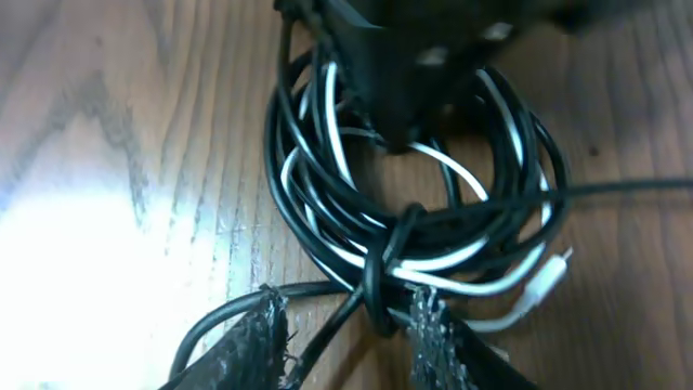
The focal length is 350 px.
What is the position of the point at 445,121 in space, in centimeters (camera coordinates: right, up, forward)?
(4.6, 3.2, 15.7)

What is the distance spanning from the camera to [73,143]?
0.15 meters

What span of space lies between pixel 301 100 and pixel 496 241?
0.300 feet

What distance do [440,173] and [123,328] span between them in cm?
14.0

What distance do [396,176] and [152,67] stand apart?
12.4 centimetres

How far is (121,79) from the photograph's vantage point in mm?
161

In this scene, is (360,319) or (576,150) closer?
(360,319)

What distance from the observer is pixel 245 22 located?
0.558ft

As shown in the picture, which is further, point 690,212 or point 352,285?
point 690,212

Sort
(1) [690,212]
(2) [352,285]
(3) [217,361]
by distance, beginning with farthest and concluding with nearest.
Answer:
(1) [690,212]
(2) [352,285]
(3) [217,361]

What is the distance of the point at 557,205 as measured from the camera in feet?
0.46

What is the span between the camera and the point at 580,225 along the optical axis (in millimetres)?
145

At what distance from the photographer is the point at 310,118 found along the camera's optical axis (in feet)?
0.45

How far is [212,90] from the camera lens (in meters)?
0.16

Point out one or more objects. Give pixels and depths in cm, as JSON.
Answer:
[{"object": "small white plug", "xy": [552, 270], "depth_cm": 13.7}]

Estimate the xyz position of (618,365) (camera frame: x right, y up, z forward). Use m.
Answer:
(0.104, -0.065, 0.131)

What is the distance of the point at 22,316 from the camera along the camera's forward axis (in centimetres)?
13.3

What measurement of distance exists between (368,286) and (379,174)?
0.174ft
